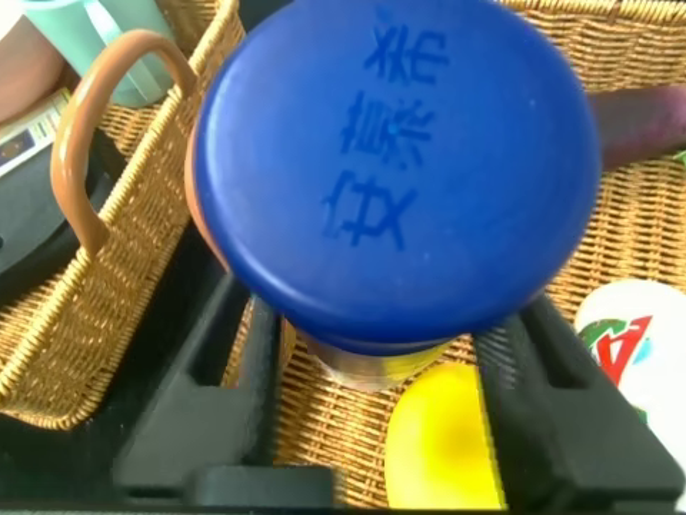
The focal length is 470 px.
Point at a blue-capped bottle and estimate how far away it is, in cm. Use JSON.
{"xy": [393, 166], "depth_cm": 6.1}
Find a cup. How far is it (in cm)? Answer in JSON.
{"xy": [82, 23], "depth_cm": 27.5}
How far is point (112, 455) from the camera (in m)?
0.252
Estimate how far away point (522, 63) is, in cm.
6.5
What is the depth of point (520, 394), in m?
0.079
